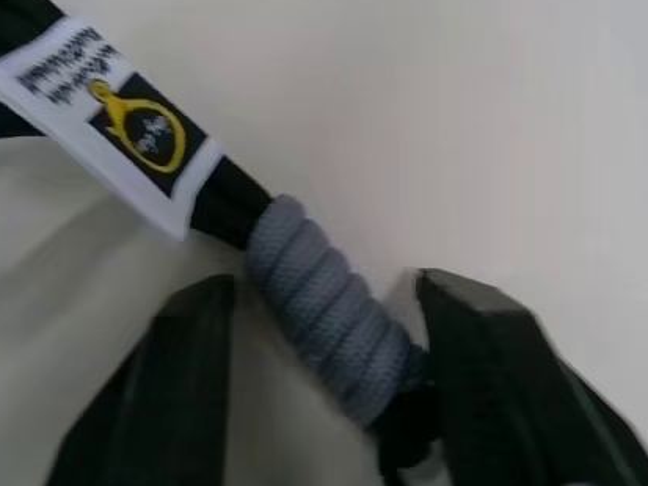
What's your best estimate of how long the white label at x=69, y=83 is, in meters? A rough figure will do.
0.03 meters.

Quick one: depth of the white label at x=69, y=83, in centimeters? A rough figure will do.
8 centimeters.

